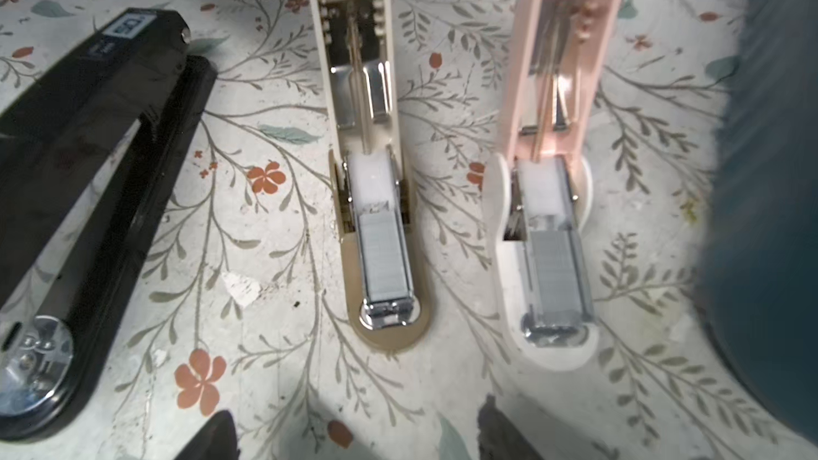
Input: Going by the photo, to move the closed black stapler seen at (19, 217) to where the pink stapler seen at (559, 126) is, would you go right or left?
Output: right
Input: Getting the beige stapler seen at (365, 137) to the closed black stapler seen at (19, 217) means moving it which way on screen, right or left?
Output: left
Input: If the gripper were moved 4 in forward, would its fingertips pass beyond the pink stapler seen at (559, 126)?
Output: yes
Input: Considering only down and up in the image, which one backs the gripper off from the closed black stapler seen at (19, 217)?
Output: down
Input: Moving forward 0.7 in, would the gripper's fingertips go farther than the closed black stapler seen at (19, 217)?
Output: no
